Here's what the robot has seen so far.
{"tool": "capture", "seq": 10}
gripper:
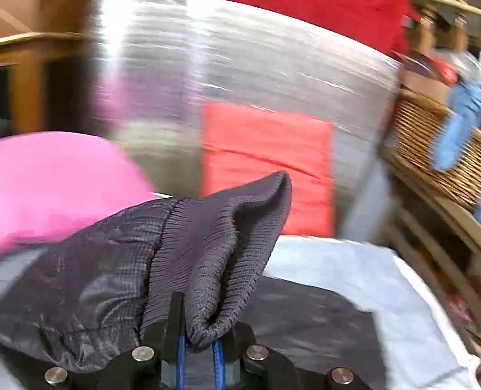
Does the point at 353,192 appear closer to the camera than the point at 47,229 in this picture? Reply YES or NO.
NO.
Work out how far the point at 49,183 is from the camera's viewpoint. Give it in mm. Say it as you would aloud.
Three hundred fifty-one millimetres.
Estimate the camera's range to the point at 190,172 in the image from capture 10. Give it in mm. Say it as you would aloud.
Nine hundred forty millimetres.
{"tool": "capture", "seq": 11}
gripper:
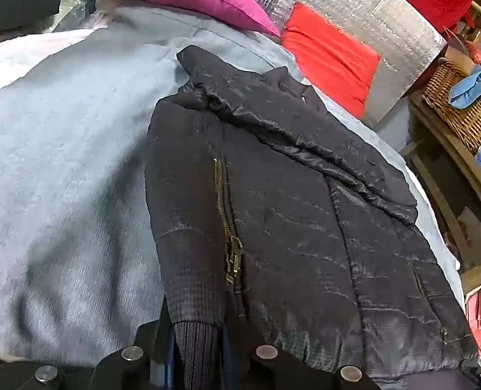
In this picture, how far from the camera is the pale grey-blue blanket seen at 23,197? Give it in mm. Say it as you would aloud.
One hundred sixty-four millimetres.
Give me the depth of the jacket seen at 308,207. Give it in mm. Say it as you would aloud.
Two hundred ninety-four millimetres.
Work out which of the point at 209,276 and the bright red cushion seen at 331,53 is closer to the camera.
The point at 209,276.
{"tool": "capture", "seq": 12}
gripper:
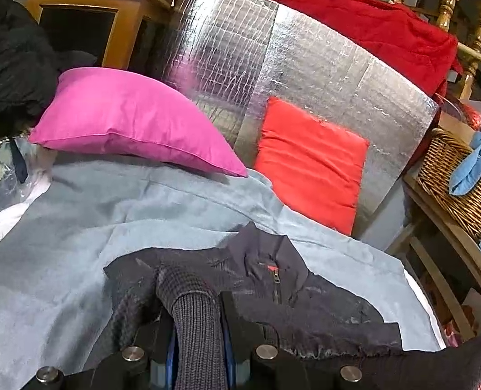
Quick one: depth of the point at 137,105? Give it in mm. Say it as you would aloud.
Four hundred sixteen millimetres.
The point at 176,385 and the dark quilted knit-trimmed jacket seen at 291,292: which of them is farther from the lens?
The dark quilted knit-trimmed jacket seen at 291,292.
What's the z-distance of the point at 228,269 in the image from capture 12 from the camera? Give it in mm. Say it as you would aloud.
Four hundred twenty-six millimetres.
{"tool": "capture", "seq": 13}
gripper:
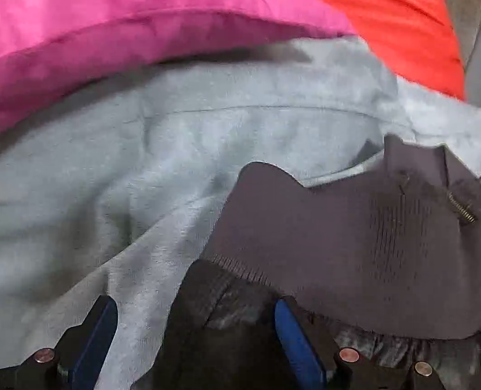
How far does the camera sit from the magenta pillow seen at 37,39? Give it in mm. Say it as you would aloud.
Ninety-eight millimetres.
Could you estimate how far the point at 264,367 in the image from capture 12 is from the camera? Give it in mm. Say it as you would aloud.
Sixty-seven millimetres.
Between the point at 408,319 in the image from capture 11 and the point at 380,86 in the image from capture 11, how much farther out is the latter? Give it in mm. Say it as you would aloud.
Seven hundred seventy-nine millimetres.
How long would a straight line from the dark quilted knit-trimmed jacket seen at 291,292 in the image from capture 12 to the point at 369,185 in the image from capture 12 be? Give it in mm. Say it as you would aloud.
Seven hundred fifty-five millimetres.
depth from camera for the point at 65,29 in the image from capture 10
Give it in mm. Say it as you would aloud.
Five hundred sixty-nine millimetres.
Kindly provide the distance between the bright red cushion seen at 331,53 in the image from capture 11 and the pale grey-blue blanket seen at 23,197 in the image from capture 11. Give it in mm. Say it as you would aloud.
One thousand fourteen millimetres.
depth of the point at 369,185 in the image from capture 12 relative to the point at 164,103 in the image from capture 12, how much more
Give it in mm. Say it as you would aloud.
Five hundred sixty-six millimetres.
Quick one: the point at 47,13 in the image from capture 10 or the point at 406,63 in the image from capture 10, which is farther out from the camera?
The point at 406,63 in the image from capture 10.
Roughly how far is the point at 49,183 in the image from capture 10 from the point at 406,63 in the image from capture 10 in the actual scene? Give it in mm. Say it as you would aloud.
Nine hundred sixty-five millimetres.
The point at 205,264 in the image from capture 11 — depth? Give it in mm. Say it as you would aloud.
One hundred sixteen millimetres.
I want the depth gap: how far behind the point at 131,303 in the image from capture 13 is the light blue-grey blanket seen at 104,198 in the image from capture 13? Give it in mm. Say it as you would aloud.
Forty-seven millimetres.
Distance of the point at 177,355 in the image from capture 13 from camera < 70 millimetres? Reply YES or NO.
NO.
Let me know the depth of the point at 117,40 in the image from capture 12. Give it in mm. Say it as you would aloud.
Six hundred eighteen millimetres.
